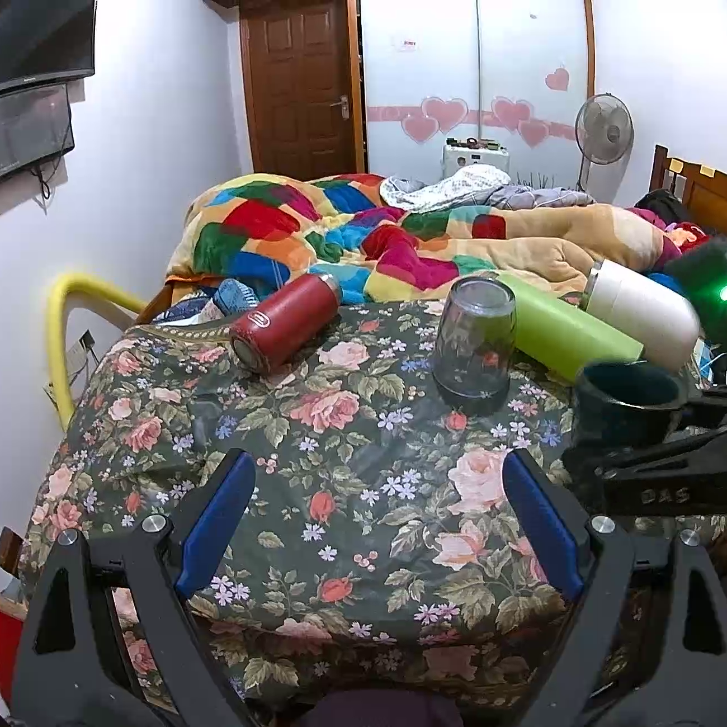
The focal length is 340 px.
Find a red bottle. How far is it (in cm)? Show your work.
Location: (283, 321)
Edge pixels: (269, 296), (304, 346)
Size in pixels = sqrt((304 - 269)**2 + (346 - 296)**2) = 61 px
True size ~ 6.0 cm
Depth = focal length * true size / size in pixels = 340 * 6.0 / 61 = 33.4 cm
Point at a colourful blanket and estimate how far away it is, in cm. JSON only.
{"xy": [378, 229], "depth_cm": 71.8}
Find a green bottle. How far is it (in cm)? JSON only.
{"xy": [568, 327], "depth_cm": 26.4}
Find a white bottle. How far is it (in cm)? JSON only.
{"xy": [644, 310], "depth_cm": 26.2}
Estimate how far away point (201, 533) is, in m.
0.068
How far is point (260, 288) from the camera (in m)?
0.594
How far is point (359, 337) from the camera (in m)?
0.355
